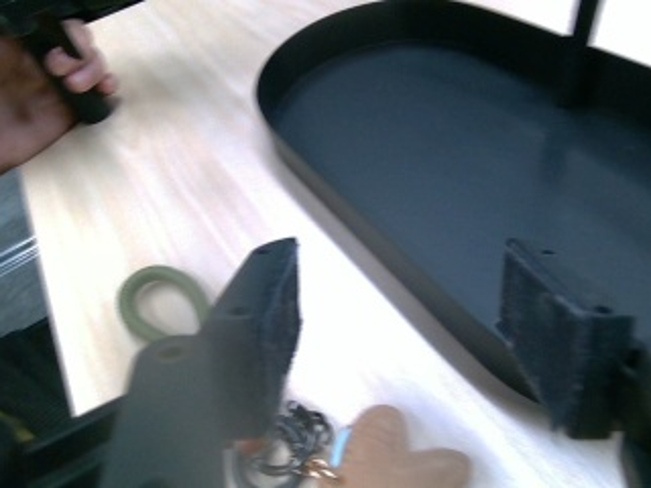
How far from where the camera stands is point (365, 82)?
28.9 cm

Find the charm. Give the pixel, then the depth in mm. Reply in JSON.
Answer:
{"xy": [395, 462], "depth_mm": 147}

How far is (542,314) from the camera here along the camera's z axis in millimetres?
80

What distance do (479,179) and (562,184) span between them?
0.039m

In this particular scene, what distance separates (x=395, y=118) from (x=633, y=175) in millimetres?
128

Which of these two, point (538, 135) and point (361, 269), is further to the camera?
point (538, 135)

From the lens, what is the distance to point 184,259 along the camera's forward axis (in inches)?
8.84

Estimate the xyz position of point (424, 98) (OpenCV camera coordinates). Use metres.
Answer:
(0.060, -0.089, 0.265)

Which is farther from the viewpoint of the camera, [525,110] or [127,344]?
[525,110]

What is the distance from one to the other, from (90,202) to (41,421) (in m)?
0.132

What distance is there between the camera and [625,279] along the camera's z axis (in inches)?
6.59

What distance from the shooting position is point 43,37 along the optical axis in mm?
271

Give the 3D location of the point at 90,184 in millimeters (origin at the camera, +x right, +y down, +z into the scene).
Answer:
(-140, -36, 278)

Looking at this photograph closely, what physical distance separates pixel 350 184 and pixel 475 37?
0.437ft

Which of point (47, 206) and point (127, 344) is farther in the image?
point (47, 206)

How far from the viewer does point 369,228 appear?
182 mm

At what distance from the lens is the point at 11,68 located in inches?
11.14

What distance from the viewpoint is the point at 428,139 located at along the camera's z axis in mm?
242
